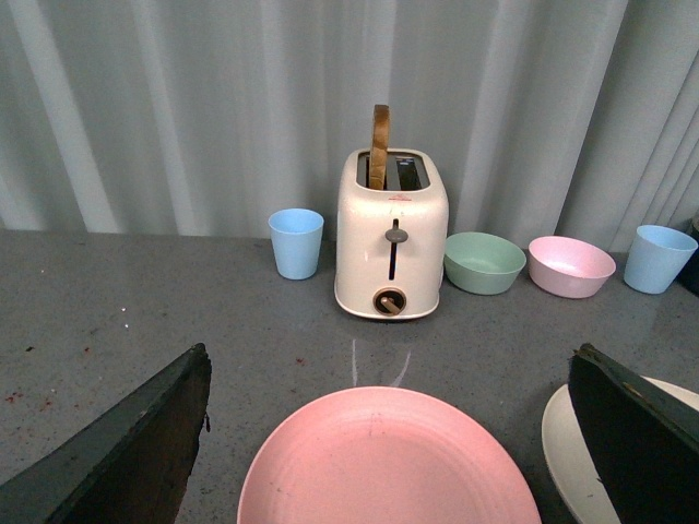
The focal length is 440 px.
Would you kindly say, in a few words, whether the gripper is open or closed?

It is open

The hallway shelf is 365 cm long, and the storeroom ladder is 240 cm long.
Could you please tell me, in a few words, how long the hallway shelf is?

365 cm long

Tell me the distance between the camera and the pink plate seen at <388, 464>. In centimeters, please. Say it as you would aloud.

thirty-nine centimetres

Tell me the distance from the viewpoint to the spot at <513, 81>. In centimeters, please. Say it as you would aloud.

sixty centimetres

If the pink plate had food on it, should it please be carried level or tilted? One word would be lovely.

Level

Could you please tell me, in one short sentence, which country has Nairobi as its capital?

Nairobi is the capital of Kenya.

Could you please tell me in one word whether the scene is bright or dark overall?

Bright

